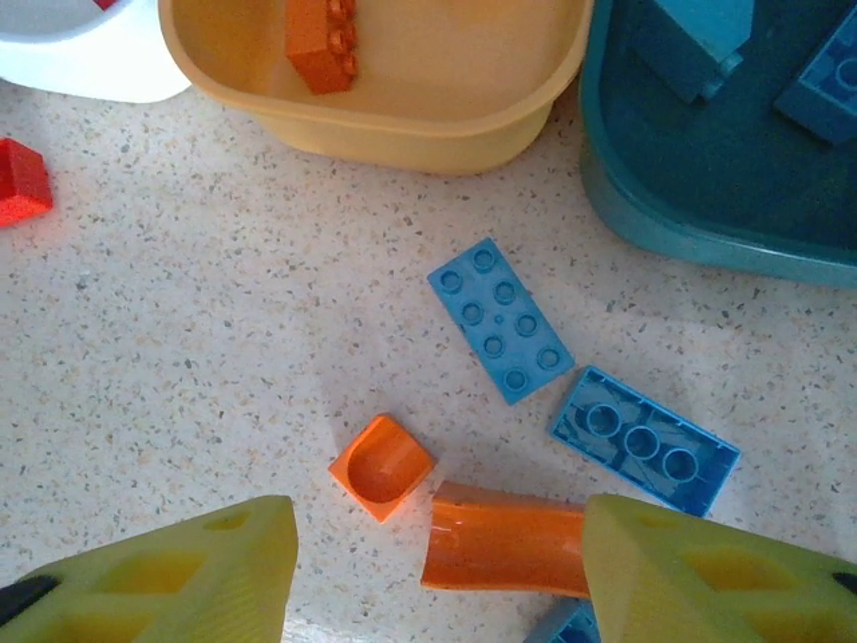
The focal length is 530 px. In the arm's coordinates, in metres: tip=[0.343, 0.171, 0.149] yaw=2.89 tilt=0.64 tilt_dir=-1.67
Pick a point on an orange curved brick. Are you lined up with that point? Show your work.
Orange curved brick: pixel (496, 539)
Going straight down, the gripper lands at: (471, 460)
Error right in the image ≈ 0.010 m
Error up in the image ≈ -0.028 m
Image right, in the arm's axes = (cos(yaw), sin(yaw)) = (cos(2.89), sin(2.89)) = (-0.969, 0.249)
Image up, in the arm's axes = (-sin(yaw), cos(yaw)) = (-0.249, -0.969)
Move = error right × image right + error up × image up = 0.010 × (-0.969, 0.249) + (-0.028) × (-0.249, -0.969) = (-0.003, 0.030) m
Target = tip + move = (0.343, 0.171) + (-0.003, 0.030) = (0.340, 0.201) m
Length of the move = √((-0.003)² + 0.030²) = 0.030 m
Lined up (within 0.02 m)? 0.030 ≥ 0.02, so no
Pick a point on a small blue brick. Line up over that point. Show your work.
Small blue brick: pixel (522, 354)
Going straight down, the gripper lands at: (471, 460)
Error right in the image ≈ 0.023 m
Error up in the image ≈ 0.043 m
Image right, in the arm's axes = (cos(yaw), sin(yaw)) = (cos(2.89), sin(2.89)) = (-0.969, 0.249)
Image up, in the arm's axes = (-sin(yaw), cos(yaw)) = (-0.249, -0.969)
Move = error right × image right + error up × image up = 0.023 × (-0.969, 0.249) + 0.043 × (-0.249, -0.969) = (-0.033, -0.036) m
Target = tip + move = (0.343, 0.171) + (-0.033, -0.036) = (0.310, 0.135) m
Length of the move = √((-0.033)² + (-0.036)²) = 0.049 m
Lined up to begin with (within 0.02 m)? 0.049 ≥ 0.02, so no
